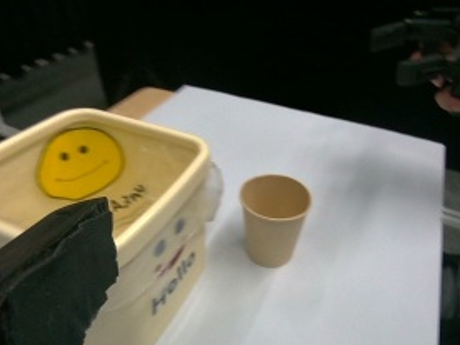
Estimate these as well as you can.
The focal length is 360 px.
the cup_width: 5.7 centimeters
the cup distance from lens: 41.5 centimeters
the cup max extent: 9.8 centimeters
